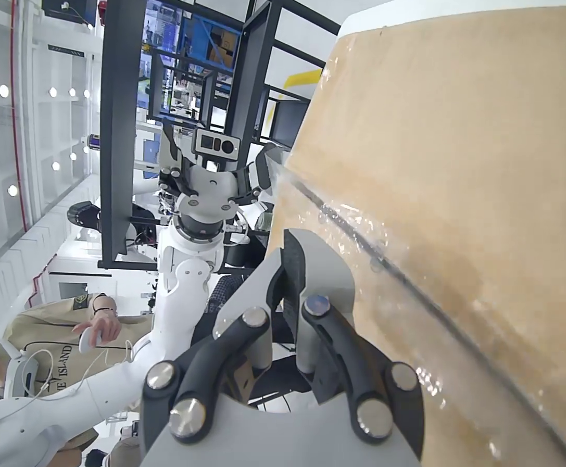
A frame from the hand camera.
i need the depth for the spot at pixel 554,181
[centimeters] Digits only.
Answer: 6.9
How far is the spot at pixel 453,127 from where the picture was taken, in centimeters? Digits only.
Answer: 10.3
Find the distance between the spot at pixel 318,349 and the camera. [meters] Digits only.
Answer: 0.080
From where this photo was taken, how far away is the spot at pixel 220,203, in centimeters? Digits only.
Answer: 31.1
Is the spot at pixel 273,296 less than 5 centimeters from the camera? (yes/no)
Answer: No
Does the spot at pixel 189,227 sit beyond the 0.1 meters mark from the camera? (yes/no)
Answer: Yes
